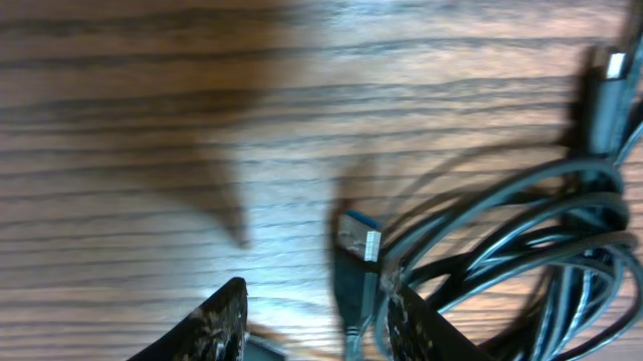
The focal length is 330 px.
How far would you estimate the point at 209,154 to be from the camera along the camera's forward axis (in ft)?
0.289

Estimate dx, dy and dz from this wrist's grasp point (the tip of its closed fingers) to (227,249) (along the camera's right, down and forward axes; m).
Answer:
(-0.030, -0.012, 0.009)

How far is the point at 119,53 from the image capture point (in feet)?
0.239

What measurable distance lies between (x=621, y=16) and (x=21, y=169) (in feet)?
0.534

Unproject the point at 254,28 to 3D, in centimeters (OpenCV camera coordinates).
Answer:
(-1.6, -3.5, 7.5)

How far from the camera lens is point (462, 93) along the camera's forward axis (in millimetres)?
92

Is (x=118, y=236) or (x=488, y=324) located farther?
(x=488, y=324)

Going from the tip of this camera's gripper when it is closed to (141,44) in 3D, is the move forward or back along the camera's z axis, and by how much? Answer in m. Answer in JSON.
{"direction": "back", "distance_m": 0.023}

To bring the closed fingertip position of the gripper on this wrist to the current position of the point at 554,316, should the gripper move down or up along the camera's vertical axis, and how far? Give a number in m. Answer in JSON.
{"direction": "down", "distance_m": 0.024}

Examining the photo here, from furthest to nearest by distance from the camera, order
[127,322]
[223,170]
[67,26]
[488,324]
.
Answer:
[488,324] → [127,322] → [223,170] → [67,26]

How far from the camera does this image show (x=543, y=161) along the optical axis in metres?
0.109

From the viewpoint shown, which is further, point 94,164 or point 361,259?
point 361,259

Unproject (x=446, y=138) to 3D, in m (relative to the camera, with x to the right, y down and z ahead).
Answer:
(0.037, -0.013, 0.098)

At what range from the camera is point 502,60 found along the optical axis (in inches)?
3.49

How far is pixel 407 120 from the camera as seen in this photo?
0.093 m

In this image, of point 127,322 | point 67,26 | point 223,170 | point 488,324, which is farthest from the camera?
point 488,324

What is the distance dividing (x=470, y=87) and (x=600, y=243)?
75mm

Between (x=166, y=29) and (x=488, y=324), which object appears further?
(x=488, y=324)

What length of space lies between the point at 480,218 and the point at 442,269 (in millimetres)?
23

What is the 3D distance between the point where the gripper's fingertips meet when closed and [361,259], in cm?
2.0

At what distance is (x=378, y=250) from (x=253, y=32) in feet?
0.241

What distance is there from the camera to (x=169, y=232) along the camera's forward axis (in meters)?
0.098

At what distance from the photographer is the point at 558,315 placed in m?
0.135

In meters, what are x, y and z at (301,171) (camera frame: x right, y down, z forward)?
(-0.006, -0.003, 0.095)

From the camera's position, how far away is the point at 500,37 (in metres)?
0.085

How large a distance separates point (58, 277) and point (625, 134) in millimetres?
185
